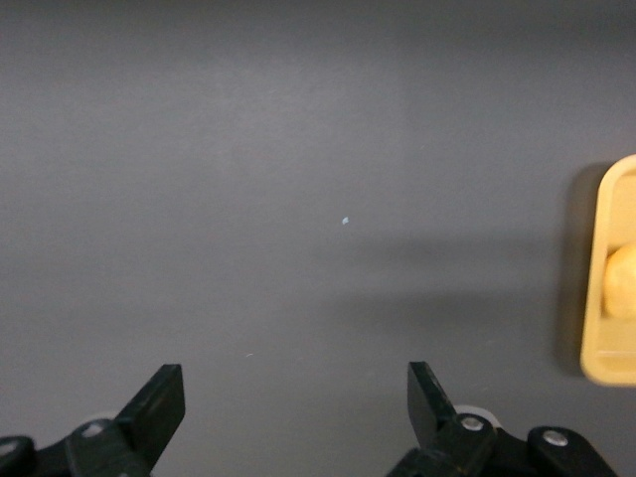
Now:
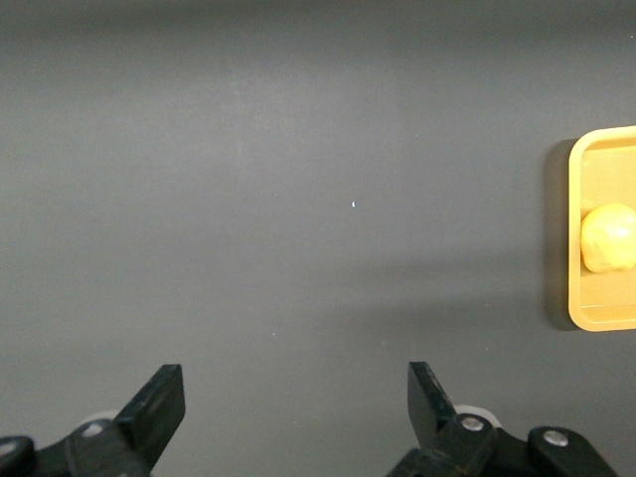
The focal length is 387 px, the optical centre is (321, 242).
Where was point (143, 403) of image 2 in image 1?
on the gripper
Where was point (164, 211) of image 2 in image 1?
[135, 213]
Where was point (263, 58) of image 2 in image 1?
[252, 46]
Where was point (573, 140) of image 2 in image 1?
[607, 164]
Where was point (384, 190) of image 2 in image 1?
[381, 206]
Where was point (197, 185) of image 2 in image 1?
[172, 187]
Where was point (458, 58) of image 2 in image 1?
[478, 58]
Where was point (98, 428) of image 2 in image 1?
on the gripper
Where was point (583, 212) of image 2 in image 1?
[610, 248]
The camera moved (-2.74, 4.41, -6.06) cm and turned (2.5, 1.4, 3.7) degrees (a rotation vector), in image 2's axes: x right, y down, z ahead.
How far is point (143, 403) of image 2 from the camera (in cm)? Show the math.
In image 1: it moves with the camera, so can't triangulate
Depth ≈ 12.0 cm
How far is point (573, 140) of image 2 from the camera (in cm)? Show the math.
In image 1: (607, 164)
Lens distortion: small
Corrected for the turn = (607, 164) rotated by (-2.5, -1.4, -3.7) degrees = (585, 165)
Disparity in y = 165 − 140 = 25 px
Pixels from centre = 165 − 242 = -77 px
Depth = (focal length × move down − pixels from centre × move ahead) ÷ disparity = (387 × 4.41 − (-77) × (-6.06)) ÷ 25 = (1706.67 − 466.62) ÷ 25 = 1240.05 ÷ 25 = 49.6 cm
